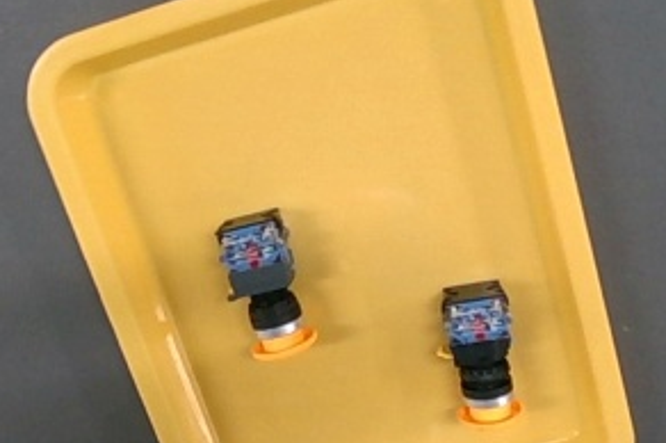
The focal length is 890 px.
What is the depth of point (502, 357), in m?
0.496
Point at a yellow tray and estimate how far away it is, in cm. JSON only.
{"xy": [359, 87], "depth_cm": 47.9}
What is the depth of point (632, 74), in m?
0.469
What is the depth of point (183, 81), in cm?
48.3
